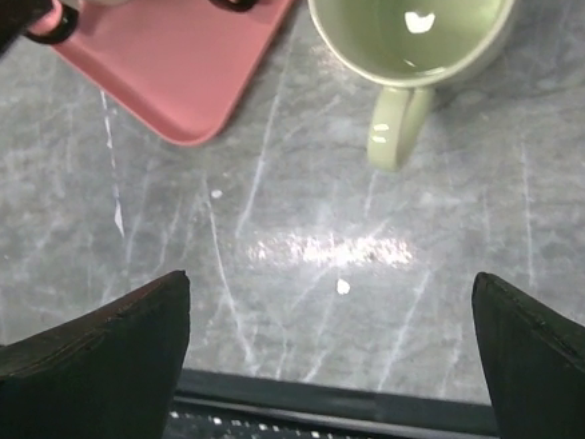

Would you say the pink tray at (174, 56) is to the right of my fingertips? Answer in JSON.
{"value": false}
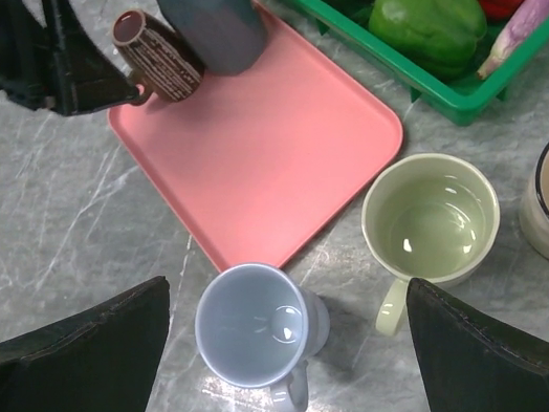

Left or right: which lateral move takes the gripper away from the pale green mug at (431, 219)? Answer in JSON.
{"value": "left"}
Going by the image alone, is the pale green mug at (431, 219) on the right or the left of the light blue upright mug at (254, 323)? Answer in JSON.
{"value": "right"}
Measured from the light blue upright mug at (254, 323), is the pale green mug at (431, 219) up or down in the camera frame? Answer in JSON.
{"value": "up"}
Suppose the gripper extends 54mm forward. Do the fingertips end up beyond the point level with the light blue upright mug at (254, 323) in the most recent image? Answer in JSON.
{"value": false}
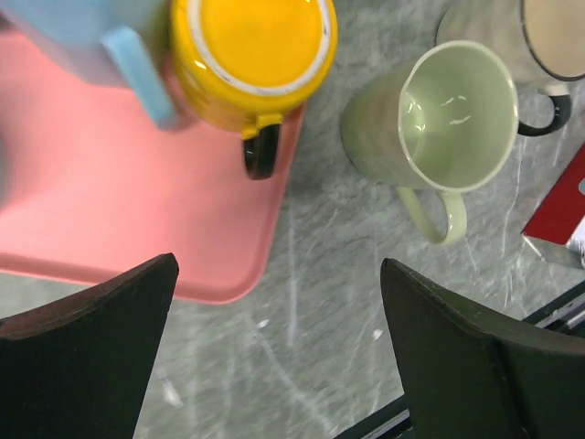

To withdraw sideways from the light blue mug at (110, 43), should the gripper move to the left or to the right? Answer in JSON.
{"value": "right"}
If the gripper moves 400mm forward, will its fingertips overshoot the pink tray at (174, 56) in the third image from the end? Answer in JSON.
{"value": true}
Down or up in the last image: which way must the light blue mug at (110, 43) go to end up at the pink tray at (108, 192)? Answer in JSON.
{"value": "down"}
